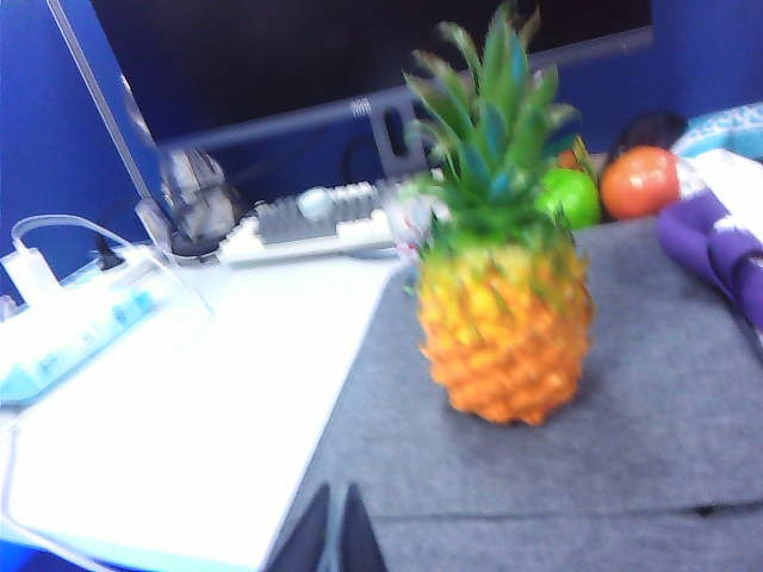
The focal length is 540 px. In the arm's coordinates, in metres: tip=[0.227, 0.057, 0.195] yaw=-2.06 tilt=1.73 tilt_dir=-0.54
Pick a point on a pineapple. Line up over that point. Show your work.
Pineapple: pixel (504, 300)
Going straight down, the gripper lands: below the picture
Gap right in the picture: about 0.052 m
Gap up in the picture: about 0.187 m
Picture right, in the arm's axes = (cos(yaw), sin(yaw)) = (cos(-2.06), sin(-2.06)) = (-0.470, -0.883)
Picture up, in the arm's axes = (-sin(yaw), cos(yaw)) = (0.883, -0.470)
Move = gap right * picture right + gap up * picture up = 0.052 * (-0.470, -0.883) + 0.187 * (0.883, -0.470) = (0.141, -0.134) m
New position = tip + move = (0.227, 0.057) + (0.141, -0.134) = (0.368, -0.077) m
Distance to move = sqrt(0.141^2 + (-0.134)^2) = 0.195 m
Lined up already (within 0.02 m)? 0.195 >= 0.02, so no
